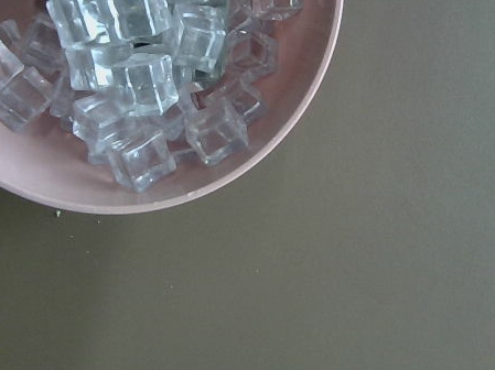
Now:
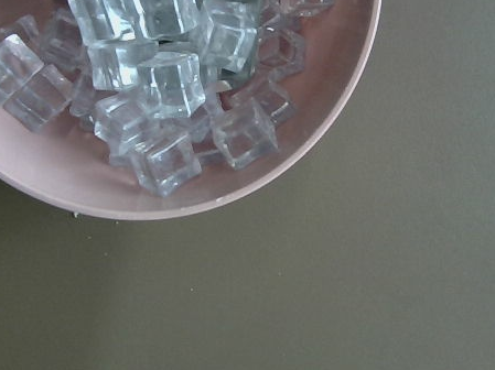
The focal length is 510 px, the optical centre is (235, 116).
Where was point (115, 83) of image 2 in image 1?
[91, 83]
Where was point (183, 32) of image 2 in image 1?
[155, 34]
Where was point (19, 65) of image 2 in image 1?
[0, 67]
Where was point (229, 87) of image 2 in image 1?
[201, 87]
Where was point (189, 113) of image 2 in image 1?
[161, 112]
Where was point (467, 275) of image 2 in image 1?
[439, 270]
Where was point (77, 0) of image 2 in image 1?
[55, 4]
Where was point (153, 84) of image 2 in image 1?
[128, 84]
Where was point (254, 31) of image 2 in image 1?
[222, 33]
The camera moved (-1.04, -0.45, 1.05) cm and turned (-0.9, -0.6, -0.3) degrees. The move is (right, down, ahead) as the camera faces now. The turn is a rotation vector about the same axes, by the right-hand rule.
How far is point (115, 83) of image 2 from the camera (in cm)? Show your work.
Same point in image 1: (91, 83)
Lens distortion: small
Corrected for the turn = (91, 83) rotated by (0.9, 0.6, 0.3) degrees = (97, 74)
Shift in x = 97 - 115 = -18 px
Pixels from centre = 97 - 235 = -138 px
Depth = (focal length · move right - pixels from centre · move ahead) / shift = (510 · (-1.04) - (-138) · 1.05) / (-18) = (-530.4 - (-144.9)) / (-18) = -385.5 / (-18) = 21.4 cm
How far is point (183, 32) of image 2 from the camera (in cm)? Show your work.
Same point in image 1: (155, 34)
Lens distortion: small
Corrected for the turn = (155, 34) rotated by (0.9, 0.6, 0.3) degrees = (161, 25)
Shift in x = 161 - 183 = -22 px
Pixels from centre = 161 - 235 = -74 px
Depth = (focal length · move right - pixels from centre · move ahead) / shift = (510 · (-1.04) - (-74) · 1.05) / (-22) = (-530.4 - (-77.7)) / (-22) = -452.7 / (-22) = 20.6 cm
